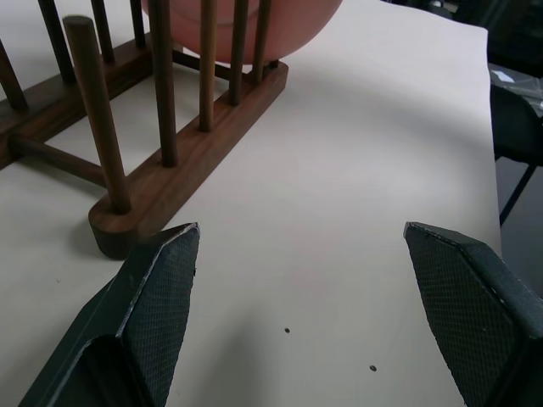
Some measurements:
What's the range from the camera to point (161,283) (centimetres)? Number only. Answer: 7.2
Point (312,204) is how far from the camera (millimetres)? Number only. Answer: 193
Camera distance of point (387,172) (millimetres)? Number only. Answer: 226
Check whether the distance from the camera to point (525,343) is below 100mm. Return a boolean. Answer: True
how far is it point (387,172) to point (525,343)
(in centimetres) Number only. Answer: 17.9
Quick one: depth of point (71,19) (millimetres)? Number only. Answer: 92
